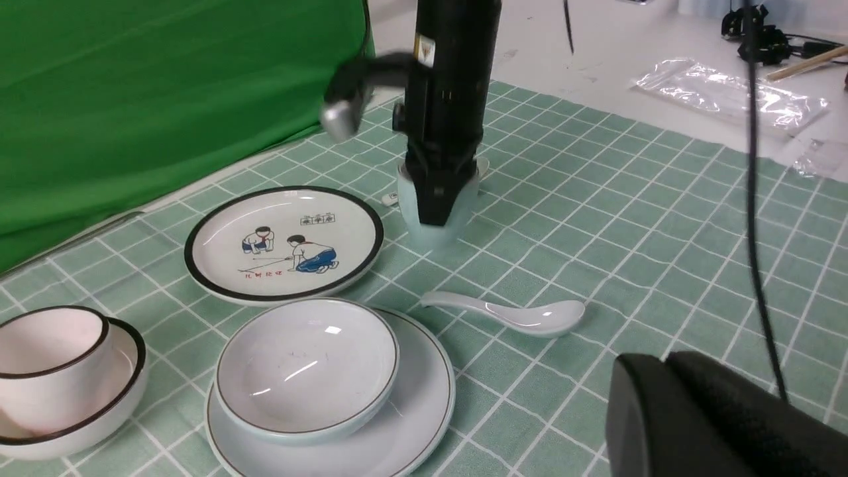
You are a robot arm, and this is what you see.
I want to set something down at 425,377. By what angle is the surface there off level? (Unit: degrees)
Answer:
19
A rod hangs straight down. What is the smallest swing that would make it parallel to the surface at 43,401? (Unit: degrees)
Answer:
1
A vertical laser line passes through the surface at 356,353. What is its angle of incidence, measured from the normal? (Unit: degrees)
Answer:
47
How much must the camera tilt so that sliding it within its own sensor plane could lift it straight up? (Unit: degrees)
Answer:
36
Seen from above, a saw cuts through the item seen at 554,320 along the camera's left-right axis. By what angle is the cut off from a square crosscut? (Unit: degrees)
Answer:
77
